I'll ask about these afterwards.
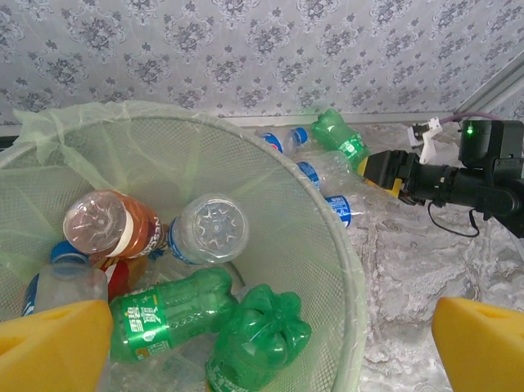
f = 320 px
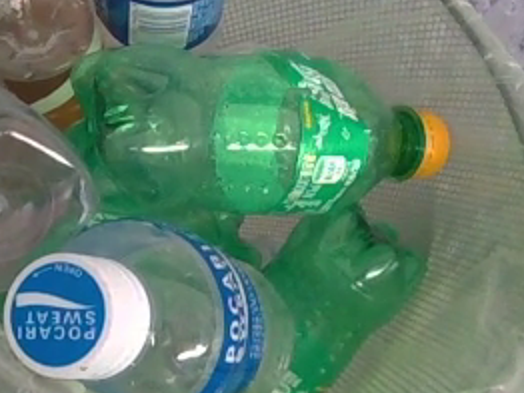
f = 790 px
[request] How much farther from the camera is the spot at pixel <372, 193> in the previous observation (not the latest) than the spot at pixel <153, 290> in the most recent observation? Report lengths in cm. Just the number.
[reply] 40.0
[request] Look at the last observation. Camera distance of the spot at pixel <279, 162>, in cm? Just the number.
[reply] 28.2
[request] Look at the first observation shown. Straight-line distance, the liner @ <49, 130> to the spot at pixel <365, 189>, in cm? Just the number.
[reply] 51.8
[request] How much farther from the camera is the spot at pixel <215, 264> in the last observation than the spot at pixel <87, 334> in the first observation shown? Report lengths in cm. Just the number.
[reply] 14.3
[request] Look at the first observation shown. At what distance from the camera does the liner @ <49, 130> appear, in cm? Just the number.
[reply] 21.1
